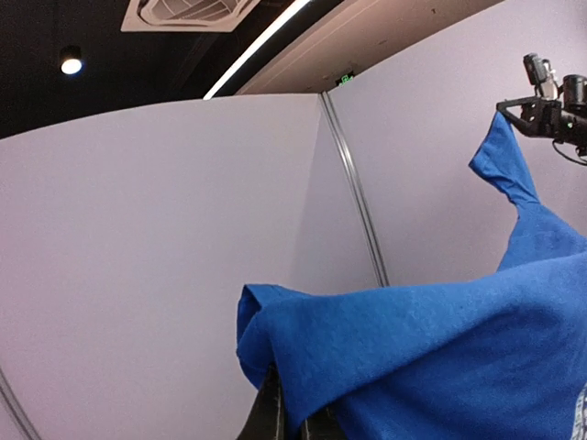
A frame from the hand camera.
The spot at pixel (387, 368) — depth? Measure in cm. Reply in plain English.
Measured from the camera, the spot at pixel (387, 368) is 7.4 cm away.
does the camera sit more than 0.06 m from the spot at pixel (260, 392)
Yes
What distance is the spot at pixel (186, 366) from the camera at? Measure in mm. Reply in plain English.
The spot at pixel (186, 366) appears at a camera distance of 677 mm.
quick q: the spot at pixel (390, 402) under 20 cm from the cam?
Yes
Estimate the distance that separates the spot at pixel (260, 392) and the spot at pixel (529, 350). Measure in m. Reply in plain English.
The spot at pixel (529, 350) lies at a distance from the spot at pixel (260, 392) of about 0.106 m.
